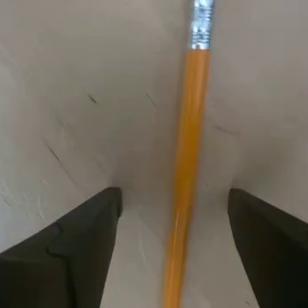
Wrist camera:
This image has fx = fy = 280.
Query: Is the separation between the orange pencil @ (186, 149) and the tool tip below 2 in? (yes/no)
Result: yes
